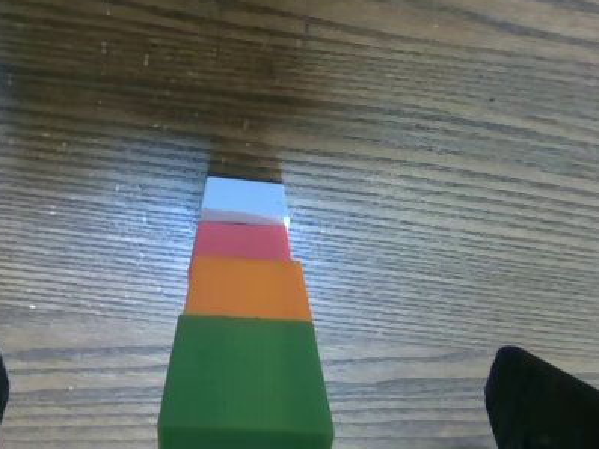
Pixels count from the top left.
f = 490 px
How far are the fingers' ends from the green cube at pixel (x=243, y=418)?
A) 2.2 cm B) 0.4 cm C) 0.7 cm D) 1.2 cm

A

